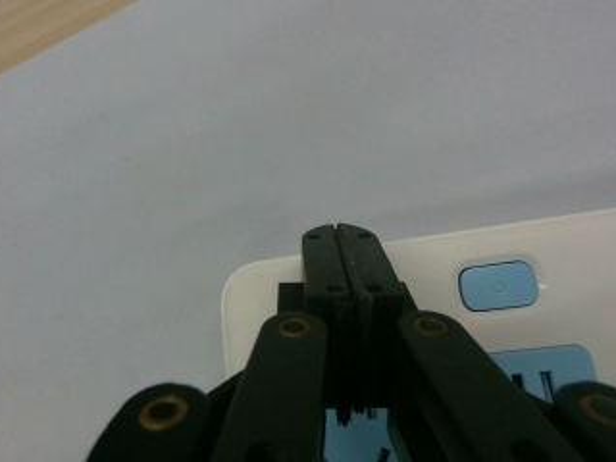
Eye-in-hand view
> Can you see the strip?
Yes
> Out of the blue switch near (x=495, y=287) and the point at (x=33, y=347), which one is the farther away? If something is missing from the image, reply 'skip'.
The point at (x=33, y=347)
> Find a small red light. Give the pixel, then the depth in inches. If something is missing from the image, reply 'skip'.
skip
